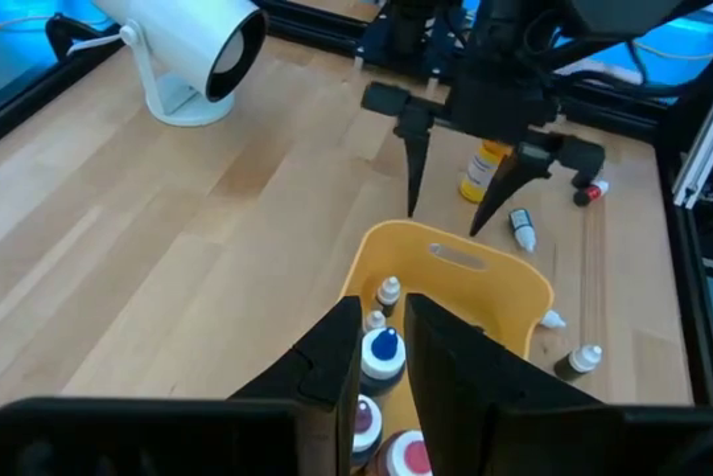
Calling sorted(objects, key=lambda o: o.y) on pixel coordinates with y pointing down, which is first, the cap at x=406, y=451 or the yellow bottle at x=482, y=165?
the yellow bottle
Pulled directly away from the camera, would the cap at x=406, y=451 lead the way ahead of the yellow bottle at x=482, y=165?
no
If y grows downward from the top of the photo, does the cap at x=406, y=451 have a bigger y than the yellow bottle at x=482, y=165?
yes
